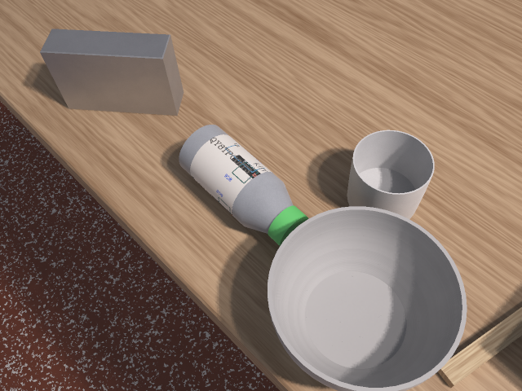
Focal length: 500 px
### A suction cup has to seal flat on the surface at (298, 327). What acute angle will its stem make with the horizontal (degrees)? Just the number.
44

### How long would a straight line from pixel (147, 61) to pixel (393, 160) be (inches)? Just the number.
8.7

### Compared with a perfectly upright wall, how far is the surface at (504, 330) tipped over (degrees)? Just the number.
90

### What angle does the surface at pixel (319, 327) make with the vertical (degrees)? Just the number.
90

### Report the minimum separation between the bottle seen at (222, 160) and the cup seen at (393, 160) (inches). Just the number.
1.7

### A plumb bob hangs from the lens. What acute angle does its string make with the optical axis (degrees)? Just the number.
33

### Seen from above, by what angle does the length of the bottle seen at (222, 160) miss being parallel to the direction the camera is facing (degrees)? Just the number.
39

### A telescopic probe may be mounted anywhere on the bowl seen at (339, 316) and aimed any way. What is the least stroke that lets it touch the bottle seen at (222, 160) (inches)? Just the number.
0.5

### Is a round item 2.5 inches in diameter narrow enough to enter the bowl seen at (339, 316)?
Yes

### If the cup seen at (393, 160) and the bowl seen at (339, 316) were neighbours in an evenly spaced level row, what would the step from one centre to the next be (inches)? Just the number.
4.3

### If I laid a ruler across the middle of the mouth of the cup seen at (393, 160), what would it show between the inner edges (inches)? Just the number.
2.3

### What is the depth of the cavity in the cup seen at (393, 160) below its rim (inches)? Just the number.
1.8

